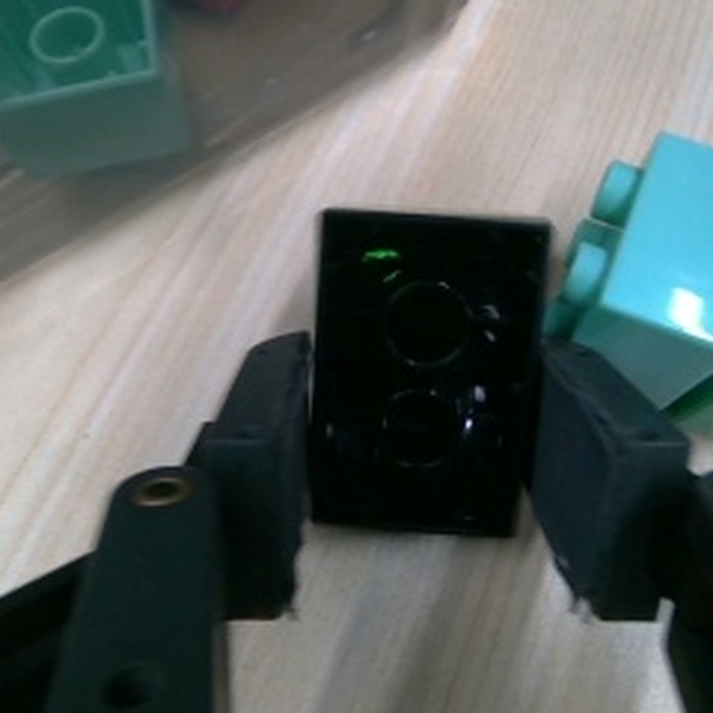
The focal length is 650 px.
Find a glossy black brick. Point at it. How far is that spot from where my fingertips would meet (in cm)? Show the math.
Where the fingertips would meet: pixel (417, 399), depth ≈ 11.4 cm
Glossy black brick: pixel (423, 378), depth ≈ 8.6 cm
Ahead = object depth - fingertip depth = 8.6 - 11.4 = -2.8 cm
Right of the fingertips ≈ -0.1 cm
Down from the fingertips ≈ -0.5 cm
Distance = sqrt(ahead^2 + right^2 + down^2) = sqrt((-2.8)^2 + (-0.1)^2 + (-0.5)^2) = 2.8 cm
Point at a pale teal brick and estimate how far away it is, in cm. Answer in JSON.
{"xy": [684, 268], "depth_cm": 8.8}
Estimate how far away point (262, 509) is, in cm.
7.2
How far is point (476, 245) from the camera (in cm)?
8.4
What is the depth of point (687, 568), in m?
0.068
